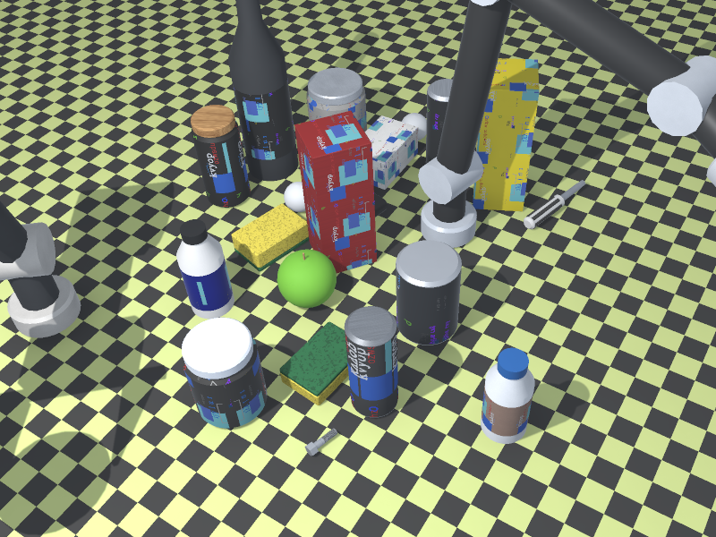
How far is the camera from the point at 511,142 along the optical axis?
1.01 metres

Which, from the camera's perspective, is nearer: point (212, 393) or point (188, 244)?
point (212, 393)

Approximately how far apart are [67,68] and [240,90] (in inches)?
20.47

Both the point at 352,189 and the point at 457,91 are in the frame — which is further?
the point at 352,189

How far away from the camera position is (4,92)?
53.77 inches

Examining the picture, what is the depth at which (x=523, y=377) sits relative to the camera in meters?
0.77

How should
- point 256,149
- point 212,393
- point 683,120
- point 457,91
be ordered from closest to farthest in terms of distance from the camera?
point 683,120, point 212,393, point 457,91, point 256,149

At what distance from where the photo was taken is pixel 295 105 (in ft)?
4.25

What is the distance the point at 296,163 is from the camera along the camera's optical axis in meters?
1.18

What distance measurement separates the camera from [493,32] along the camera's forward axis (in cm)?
80.5

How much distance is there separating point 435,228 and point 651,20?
2.349 ft

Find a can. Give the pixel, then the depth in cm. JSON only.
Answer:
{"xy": [372, 361], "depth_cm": 79.0}

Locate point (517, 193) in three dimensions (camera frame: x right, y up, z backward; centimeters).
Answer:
(21.8, 10.2, -106.8)

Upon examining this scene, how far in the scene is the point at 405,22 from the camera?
146.7 centimetres

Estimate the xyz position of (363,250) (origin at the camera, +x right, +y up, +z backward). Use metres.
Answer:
(0.008, 0.024, -1.012)

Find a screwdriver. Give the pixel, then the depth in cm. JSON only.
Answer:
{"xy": [549, 207], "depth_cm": 106.6}

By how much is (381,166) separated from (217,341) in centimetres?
40.6

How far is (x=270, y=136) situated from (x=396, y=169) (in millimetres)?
189

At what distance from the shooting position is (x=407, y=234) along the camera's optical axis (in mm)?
1069
